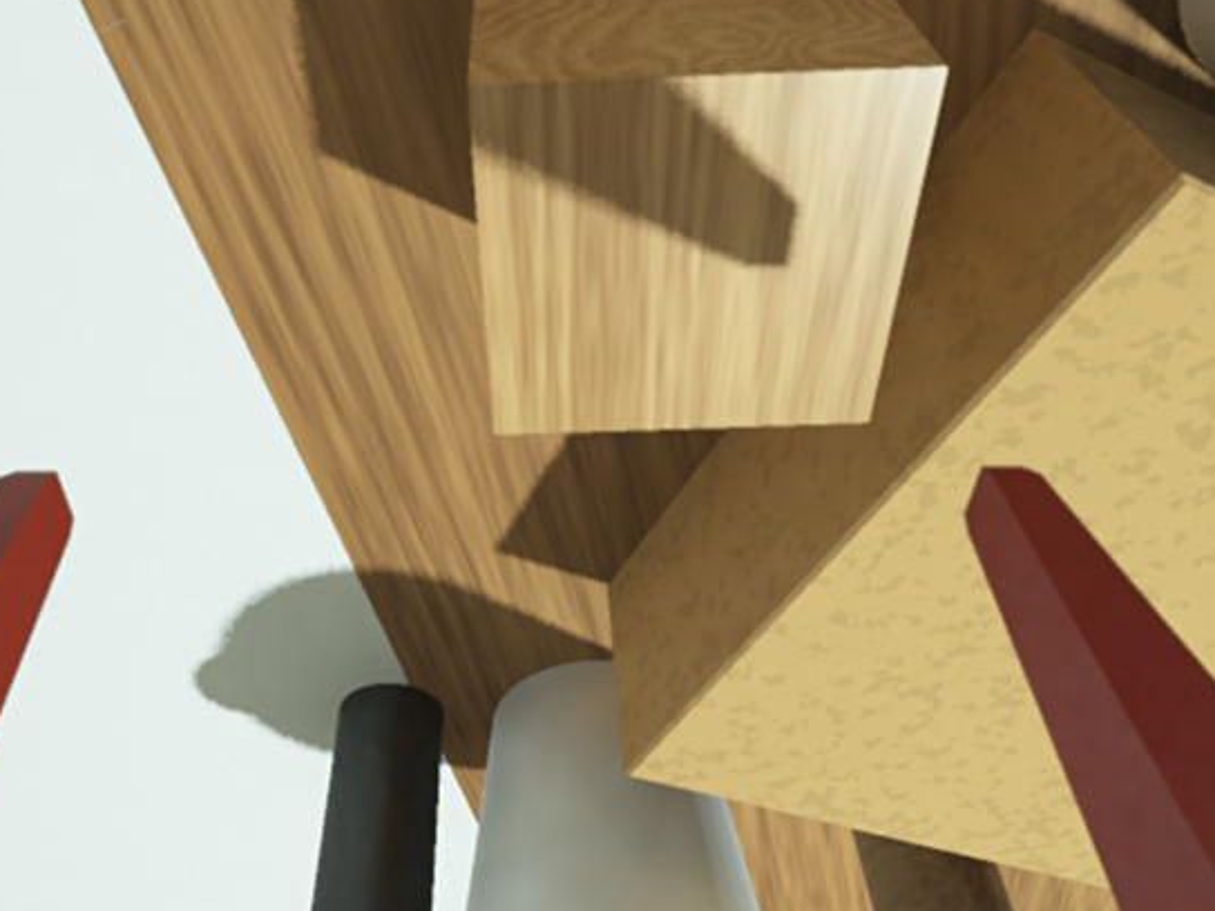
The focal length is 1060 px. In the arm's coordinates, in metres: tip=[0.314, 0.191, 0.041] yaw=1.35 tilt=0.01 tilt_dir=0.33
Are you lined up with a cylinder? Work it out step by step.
Cylinder: at (380, 820)
Going straight down, the gripper lands at: (518, 312)
Offset right in the image ≈ -0.029 m
Offset up in the image ≈ -0.143 m
Image right, in the arm's axes = (cos(yaw), sin(yaw)) = (cos(1.35), sin(1.35)) = (0.219, 0.976)
Image up, in the arm's axes = (-sin(yaw), cos(yaw)) = (-0.976, 0.219)
Move = offset right × image right + offset up × image up = -0.029 × (0.219, 0.976) + (-0.143) × (-0.976, 0.219) = (0.133, -0.060) m
New position = tip + move = (0.314, 0.191) + (0.133, -0.060) = (0.447, 0.131) m
Distance to move = √(0.133² + (-0.060)²) = 0.146 m
Lined up (within 0.02 m)? 0.146 ≥ 0.02, so no
